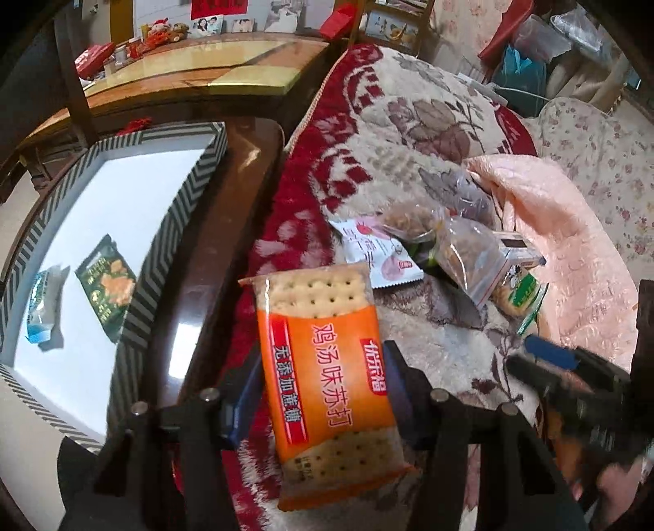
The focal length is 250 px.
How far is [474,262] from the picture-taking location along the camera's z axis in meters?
0.164

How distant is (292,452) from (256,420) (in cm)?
8.3

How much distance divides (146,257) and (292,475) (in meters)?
0.156

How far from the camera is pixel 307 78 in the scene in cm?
51.8

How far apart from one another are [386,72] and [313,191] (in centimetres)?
35.0

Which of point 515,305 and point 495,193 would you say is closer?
point 515,305

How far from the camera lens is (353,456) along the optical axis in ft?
0.286

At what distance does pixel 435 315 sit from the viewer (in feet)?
0.668

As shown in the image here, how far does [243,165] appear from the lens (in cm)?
25.1

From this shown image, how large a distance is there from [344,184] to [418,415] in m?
0.252

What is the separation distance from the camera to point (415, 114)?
36.0 centimetres

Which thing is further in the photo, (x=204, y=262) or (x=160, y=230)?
(x=204, y=262)

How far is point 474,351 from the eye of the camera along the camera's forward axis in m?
0.201

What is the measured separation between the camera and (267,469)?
5.28 inches

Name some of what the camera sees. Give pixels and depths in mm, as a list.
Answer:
- striped box (180, 229): 186 mm
- orange cracker pack (327, 368): 100 mm
- blanket (408, 123): 369 mm

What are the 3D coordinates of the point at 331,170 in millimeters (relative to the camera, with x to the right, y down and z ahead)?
(9, -134, 282)

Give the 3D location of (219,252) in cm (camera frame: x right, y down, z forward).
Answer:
(-8.7, -2.4, 19.5)

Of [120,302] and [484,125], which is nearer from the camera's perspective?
[120,302]
